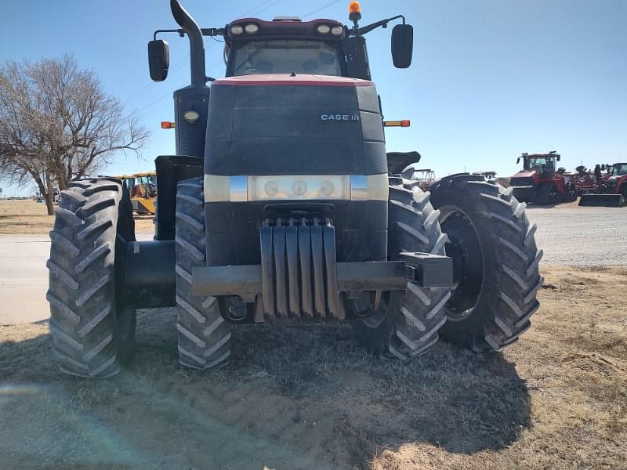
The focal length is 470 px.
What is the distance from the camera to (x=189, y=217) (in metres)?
3.18

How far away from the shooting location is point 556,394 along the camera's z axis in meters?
3.26

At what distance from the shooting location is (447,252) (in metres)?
4.00

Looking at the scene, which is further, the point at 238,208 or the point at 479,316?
the point at 479,316

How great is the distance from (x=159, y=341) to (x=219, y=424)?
172 centimetres

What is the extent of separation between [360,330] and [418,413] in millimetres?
1114

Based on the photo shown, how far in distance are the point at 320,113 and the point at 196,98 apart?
6.15ft

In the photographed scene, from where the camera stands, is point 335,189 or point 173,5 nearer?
point 335,189

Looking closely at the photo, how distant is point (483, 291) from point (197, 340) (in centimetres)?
224

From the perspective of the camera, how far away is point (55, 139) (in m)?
25.0

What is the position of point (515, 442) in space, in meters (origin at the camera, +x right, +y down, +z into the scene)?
(1.17, 1.20, 2.72)

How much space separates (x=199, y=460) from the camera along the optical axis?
256 cm

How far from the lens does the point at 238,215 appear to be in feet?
9.69

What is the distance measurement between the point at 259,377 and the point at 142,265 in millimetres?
1203

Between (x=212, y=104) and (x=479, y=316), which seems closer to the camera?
(x=212, y=104)

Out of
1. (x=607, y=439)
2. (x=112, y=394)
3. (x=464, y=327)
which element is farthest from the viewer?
(x=464, y=327)

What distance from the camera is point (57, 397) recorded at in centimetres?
321

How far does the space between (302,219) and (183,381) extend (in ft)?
5.19

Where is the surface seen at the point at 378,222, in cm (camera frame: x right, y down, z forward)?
(43, -8, 310)

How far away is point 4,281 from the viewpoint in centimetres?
789

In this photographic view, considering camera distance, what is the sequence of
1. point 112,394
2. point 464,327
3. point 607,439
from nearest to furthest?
point 607,439
point 112,394
point 464,327

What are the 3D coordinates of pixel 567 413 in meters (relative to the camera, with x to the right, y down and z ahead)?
(1.63, 1.14, 3.01)

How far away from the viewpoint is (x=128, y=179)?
28375mm
